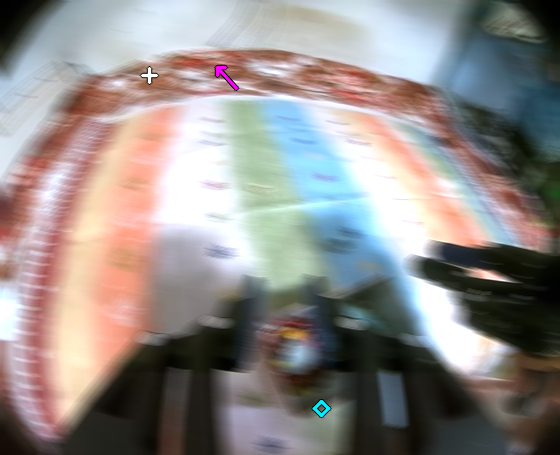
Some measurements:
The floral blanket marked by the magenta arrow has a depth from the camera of 632 millimeters.
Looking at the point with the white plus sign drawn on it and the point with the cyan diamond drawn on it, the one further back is the point with the white plus sign drawn on it.
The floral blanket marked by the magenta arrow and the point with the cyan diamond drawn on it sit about 994 millimeters from each other.
